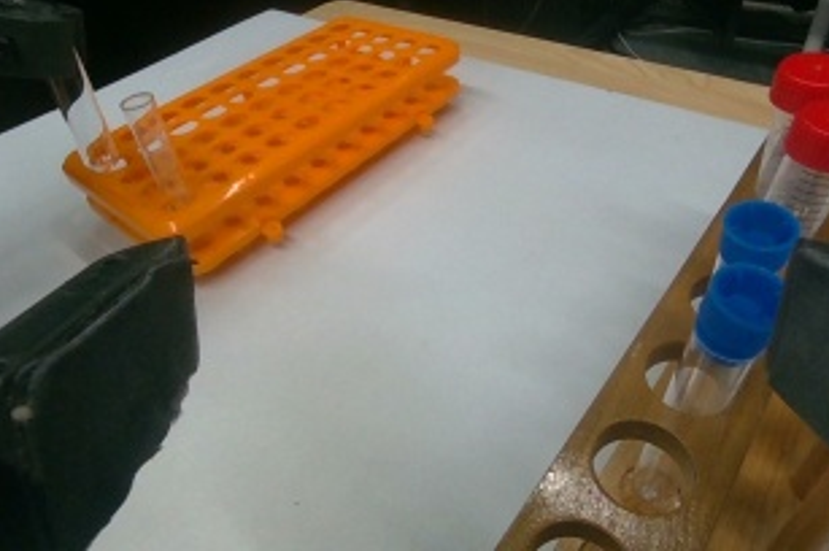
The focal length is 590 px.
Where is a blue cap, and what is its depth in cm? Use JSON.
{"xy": [738, 314], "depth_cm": 11.8}
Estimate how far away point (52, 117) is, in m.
0.501
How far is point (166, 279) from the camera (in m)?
0.076
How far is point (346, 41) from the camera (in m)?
0.439
